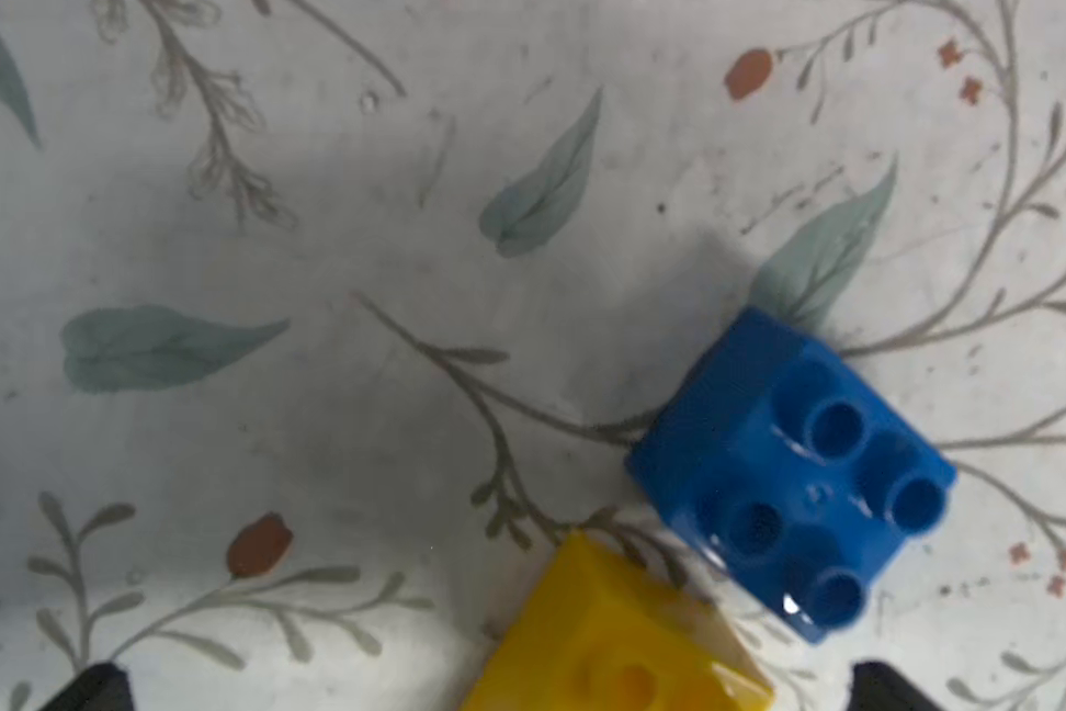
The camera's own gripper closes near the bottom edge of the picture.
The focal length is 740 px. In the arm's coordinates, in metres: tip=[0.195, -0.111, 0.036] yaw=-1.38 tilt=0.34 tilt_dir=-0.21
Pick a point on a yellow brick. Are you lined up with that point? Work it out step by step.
Yellow brick: at (619, 700)
Going straight down, the gripper lands at: (460, 592)
Gap right in the picture ≈ 0.021 m
Gap up in the picture ≈ -0.007 m
Picture right, in the arm's axes = (cos(yaw), sin(yaw)) = (cos(-1.38), sin(-1.38)) = (0.190, -0.982)
Picture up, in the arm's axes = (-sin(yaw), cos(yaw)) = (0.982, 0.190)
Move = gap right × picture right + gap up × picture up = 0.021 × (0.190, -0.982) + (-0.007) × (0.982, 0.190) = (-0.003, -0.022) m
Goal = tip + move = (0.195, -0.111) + (-0.003, -0.022) = (0.192, -0.133) m
Length of the move = √((-0.003)² + (-0.022)²) = 0.022 m
Lined up (within 0.02 m)? 0.022 ≥ 0.02, so no
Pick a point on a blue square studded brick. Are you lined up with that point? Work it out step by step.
Blue square studded brick: at (780, 466)
Going straight down, the gripper lands at: (460, 592)
Gap right in the picture ≈ 0.042 m
Gap up in the picture ≈ 0.026 m
Picture right, in the arm's axes = (cos(yaw), sin(yaw)) = (cos(-1.38), sin(-1.38)) = (0.190, -0.982)
Picture up, in the arm's axes = (-sin(yaw), cos(yaw)) = (0.982, 0.190)
Move = gap right × picture right + gap up × picture up = 0.042 × (0.190, -0.982) + 0.026 × (0.982, 0.190) = (0.034, -0.036) m
Goal = tip + move = (0.195, -0.111) + (0.034, -0.036) = (0.229, -0.147) m
Length of the move = √(0.034² + (-0.036)²) = 0.050 m
Lined up (within 0.02 m)? 0.050 ≥ 0.02, so no
